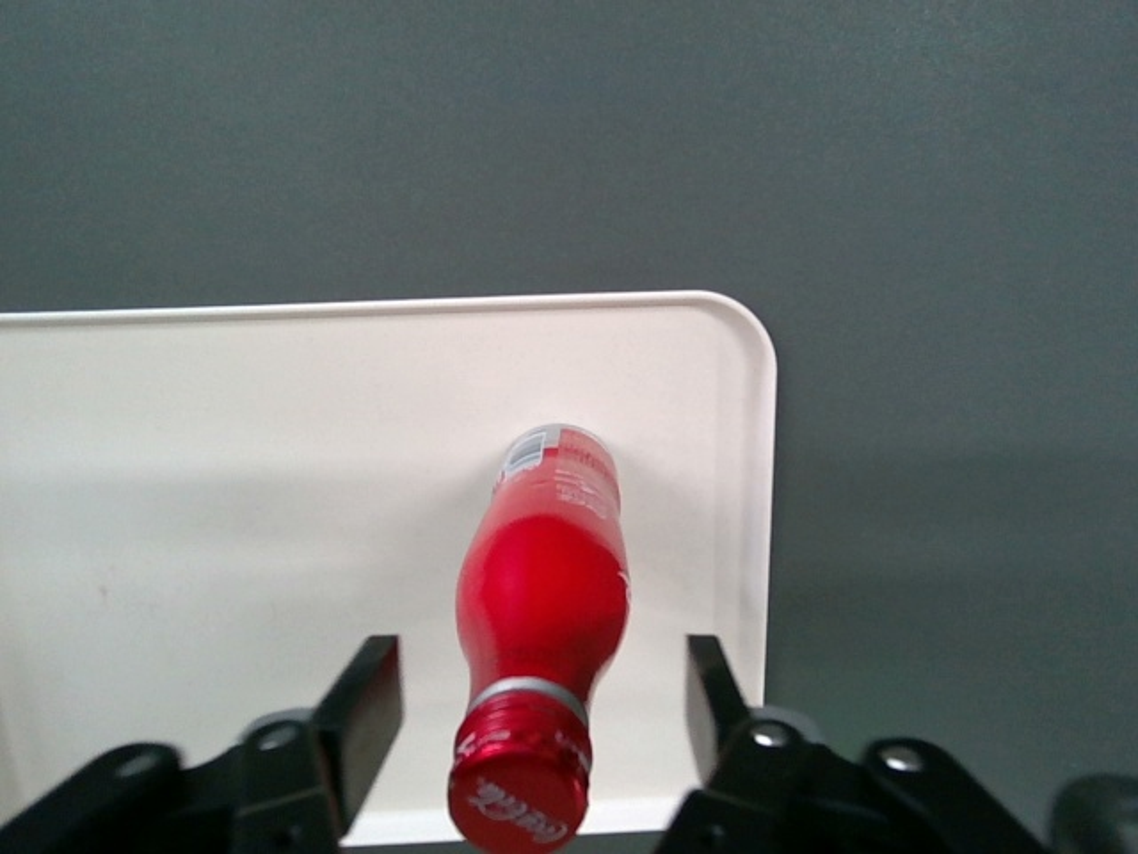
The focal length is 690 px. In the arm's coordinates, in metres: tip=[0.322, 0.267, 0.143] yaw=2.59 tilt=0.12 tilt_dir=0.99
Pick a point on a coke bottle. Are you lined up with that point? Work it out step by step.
Coke bottle: pixel (543, 614)
Where the gripper would land: (534, 663)
Gap right in the image ≈ 0.003 m
Gap up in the image ≈ 0.011 m
Image right, in the arm's axes = (cos(yaw), sin(yaw)) = (cos(2.59), sin(2.59)) = (-0.852, 0.524)
Image up, in the arm's axes = (-sin(yaw), cos(yaw)) = (-0.524, -0.852)
Move = gap right * image right + gap up * image up = 0.003 * (-0.852, 0.524) + 0.011 * (-0.524, -0.852) = (-0.008, -0.008) m
New position = tip + move = (0.322, 0.267) + (-0.008, -0.008) = (0.314, 0.259) m
Distance to move = sqrt((-0.008)^2 + (-0.008)^2) = 0.011 m
Lined up (within 0.02 m)? 0.011 < 0.02, so yes
